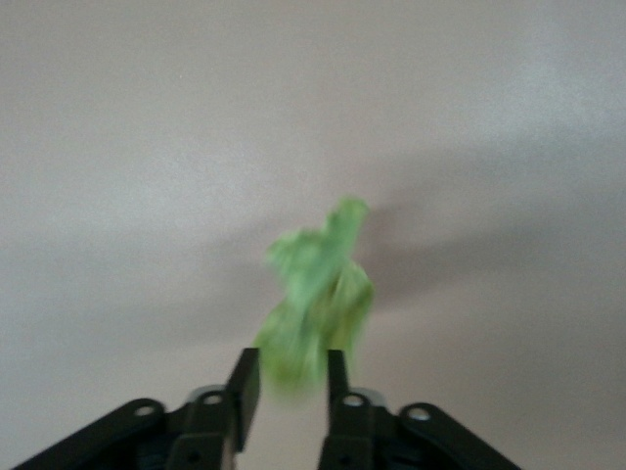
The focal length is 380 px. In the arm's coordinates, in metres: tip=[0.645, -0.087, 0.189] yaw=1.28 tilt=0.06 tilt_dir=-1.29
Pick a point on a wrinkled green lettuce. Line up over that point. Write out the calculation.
Wrinkled green lettuce: at (320, 315)
Spot straight below the gripper: (299, 350)
Gap right in the image ≈ 0.011 m
Gap up in the image ≈ 0.014 m
Image right, in the arm's axes = (cos(yaw), sin(yaw)) = (cos(1.28), sin(1.28)) = (0.287, 0.958)
Image up, in the arm's axes = (-sin(yaw), cos(yaw)) = (-0.958, 0.287)
Move = gap right × image right + gap up × image up = 0.011 × (0.287, 0.958) + 0.014 × (-0.958, 0.287) = (-0.010, 0.015) m
Target = tip + move = (0.645, -0.087) + (-0.010, 0.015) = (0.635, -0.072) m
Distance to move = √((-0.010)² + 0.015²) = 0.018 m
Already lined up (within 0.02 m)? 0.018 < 0.02, so yes
